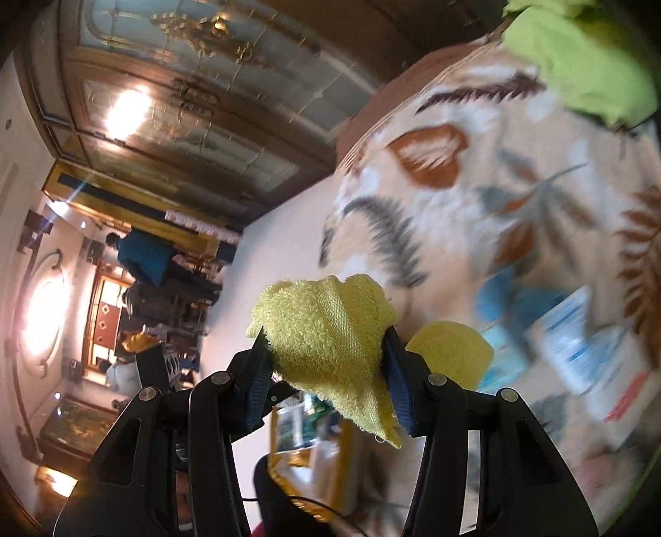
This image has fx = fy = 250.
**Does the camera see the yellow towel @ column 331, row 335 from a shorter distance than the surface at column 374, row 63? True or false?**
True.

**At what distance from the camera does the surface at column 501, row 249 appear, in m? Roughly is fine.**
About 0.21 m.

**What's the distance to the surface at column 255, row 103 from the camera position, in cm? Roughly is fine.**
About 99 cm.

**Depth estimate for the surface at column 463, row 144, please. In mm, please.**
About 264 mm.

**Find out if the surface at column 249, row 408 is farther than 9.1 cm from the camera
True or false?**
False.

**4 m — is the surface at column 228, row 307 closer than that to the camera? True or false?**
True.

